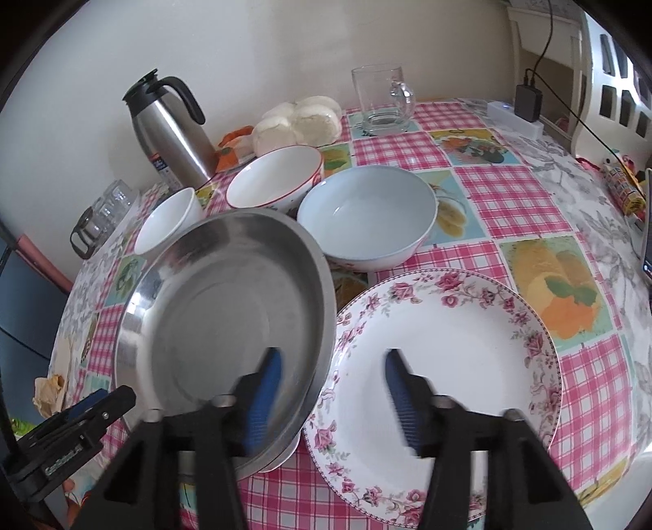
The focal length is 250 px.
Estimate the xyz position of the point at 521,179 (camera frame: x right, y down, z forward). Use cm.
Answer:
(24.6, -13.9, 23.1)

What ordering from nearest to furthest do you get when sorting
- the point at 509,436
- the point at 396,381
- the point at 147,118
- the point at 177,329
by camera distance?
the point at 509,436, the point at 396,381, the point at 177,329, the point at 147,118

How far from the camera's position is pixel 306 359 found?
160 millimetres

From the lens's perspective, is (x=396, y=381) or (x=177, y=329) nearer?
(x=396, y=381)

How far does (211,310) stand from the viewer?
210 millimetres

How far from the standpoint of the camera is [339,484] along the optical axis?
117 millimetres

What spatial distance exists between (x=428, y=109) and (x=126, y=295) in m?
0.649

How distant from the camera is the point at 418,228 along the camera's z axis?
18.5 cm

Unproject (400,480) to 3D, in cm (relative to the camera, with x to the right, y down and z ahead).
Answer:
(4.6, 12.7, 12.5)

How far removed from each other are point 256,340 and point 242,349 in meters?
0.013

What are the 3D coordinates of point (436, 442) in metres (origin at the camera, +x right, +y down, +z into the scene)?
(0.033, 0.048, 0.062)

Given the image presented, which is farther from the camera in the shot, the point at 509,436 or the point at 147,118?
the point at 147,118

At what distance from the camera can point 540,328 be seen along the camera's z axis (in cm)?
12.8

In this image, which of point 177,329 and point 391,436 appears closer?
point 391,436

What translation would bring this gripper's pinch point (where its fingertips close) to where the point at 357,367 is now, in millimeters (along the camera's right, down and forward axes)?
(18, 21, 45)

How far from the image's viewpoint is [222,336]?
0.193 m

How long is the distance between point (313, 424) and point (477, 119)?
517mm

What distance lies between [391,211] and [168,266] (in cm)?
23.1

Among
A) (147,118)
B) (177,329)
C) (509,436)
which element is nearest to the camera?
(509,436)

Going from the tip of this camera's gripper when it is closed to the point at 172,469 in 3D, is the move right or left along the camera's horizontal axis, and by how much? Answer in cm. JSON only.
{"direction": "left", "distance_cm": 5.1}

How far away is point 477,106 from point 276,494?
0.676 meters

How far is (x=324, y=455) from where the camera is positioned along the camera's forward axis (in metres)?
0.133

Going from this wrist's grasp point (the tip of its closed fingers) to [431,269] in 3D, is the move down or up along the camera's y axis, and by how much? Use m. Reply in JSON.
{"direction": "up", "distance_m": 0.049}

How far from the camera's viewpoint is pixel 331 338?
0.135 meters

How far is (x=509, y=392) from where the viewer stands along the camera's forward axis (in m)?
0.133

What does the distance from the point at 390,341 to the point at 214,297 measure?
160 millimetres

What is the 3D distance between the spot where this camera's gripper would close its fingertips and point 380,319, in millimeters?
67
